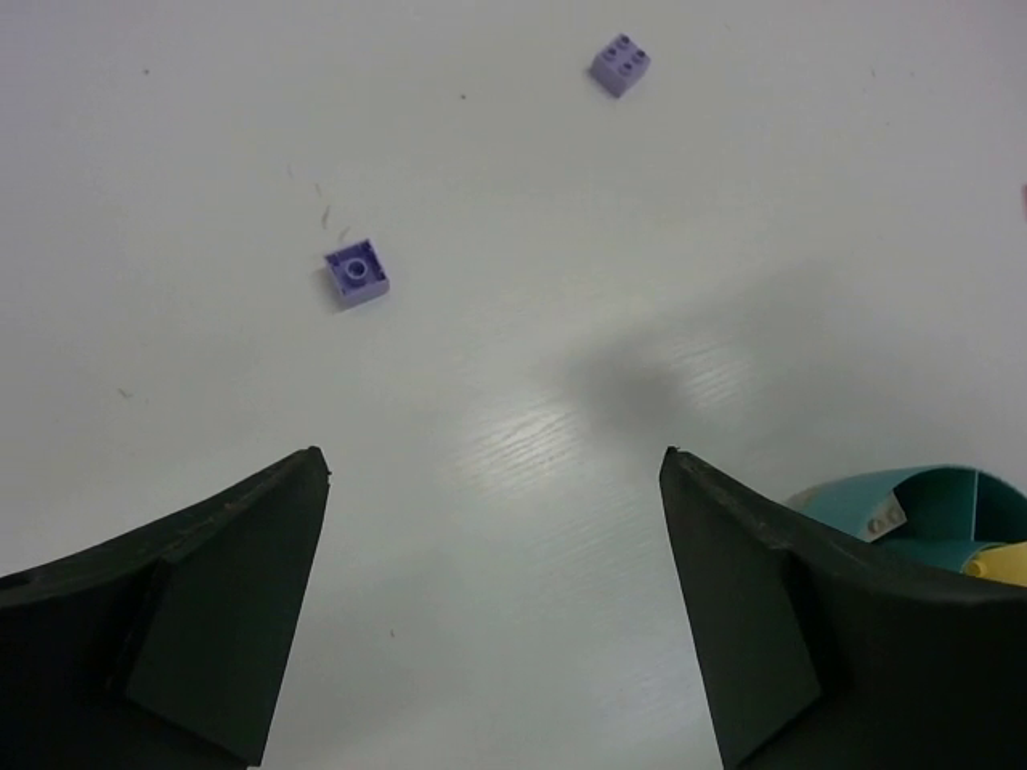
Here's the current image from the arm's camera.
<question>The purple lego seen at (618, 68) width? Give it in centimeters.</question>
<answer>3.6</answer>
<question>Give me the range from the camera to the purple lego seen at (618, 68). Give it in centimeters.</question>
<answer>46.6</answer>
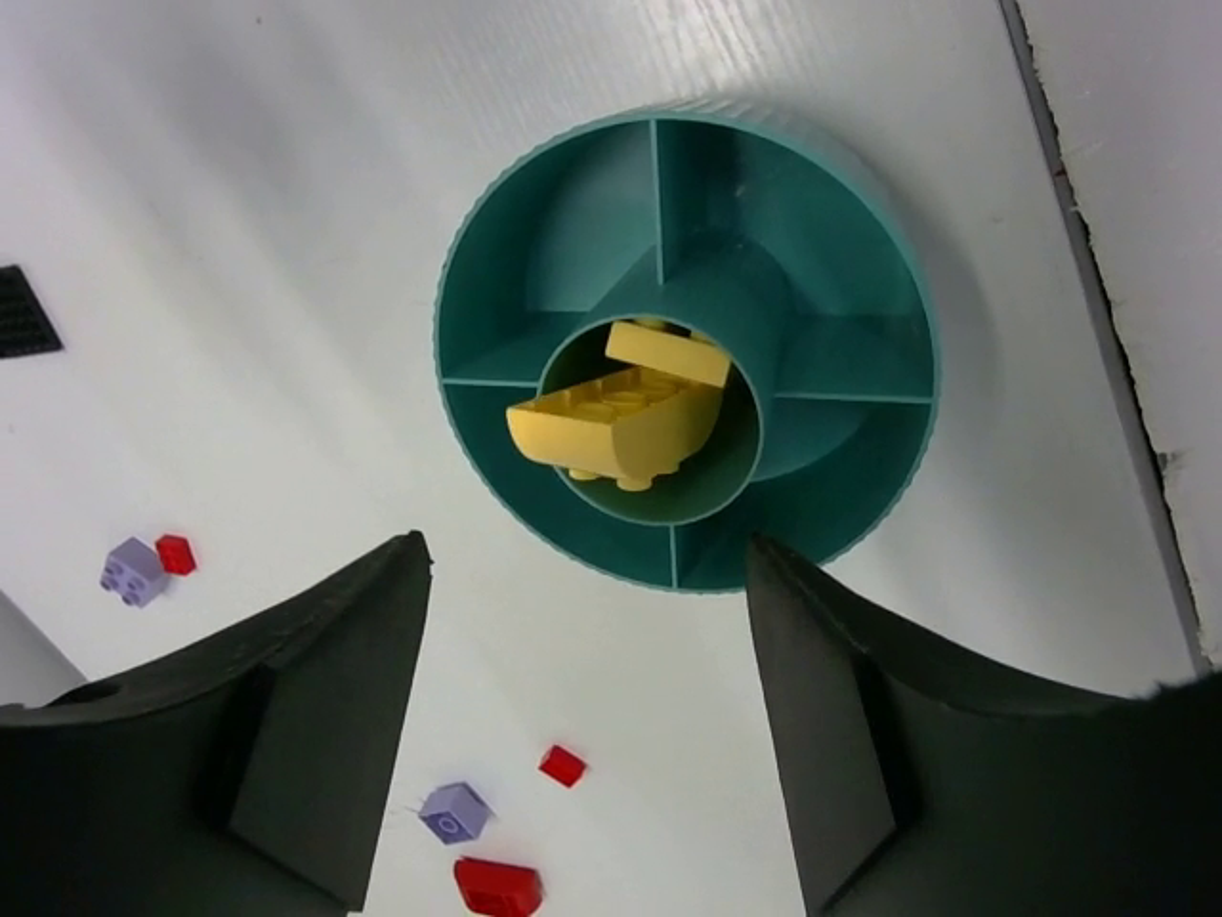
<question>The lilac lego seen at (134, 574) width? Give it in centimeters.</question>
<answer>3.7</answer>
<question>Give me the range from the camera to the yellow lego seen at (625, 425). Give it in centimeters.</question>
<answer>17.9</answer>
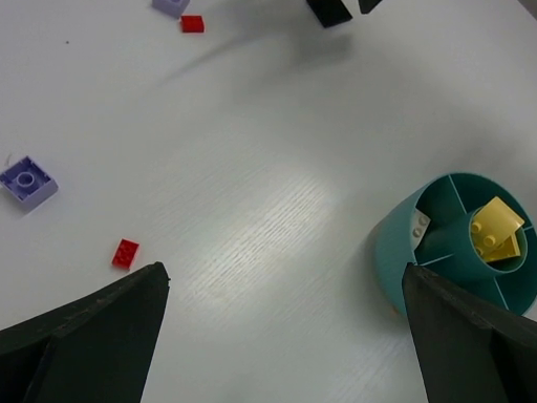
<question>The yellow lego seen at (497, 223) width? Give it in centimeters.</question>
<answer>4.3</answer>
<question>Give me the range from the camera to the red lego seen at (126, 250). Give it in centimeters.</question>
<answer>36.7</answer>
